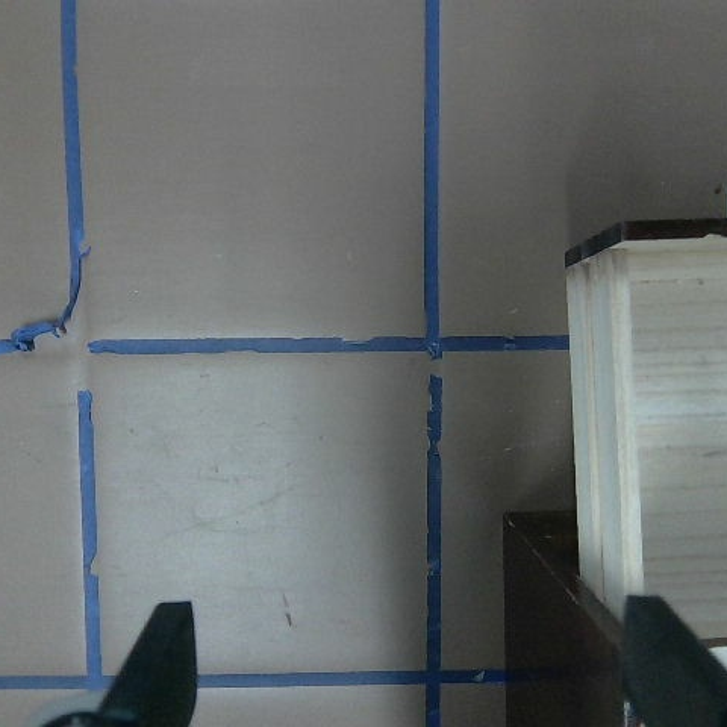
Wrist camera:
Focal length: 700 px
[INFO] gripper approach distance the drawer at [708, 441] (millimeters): 215
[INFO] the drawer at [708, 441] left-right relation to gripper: right
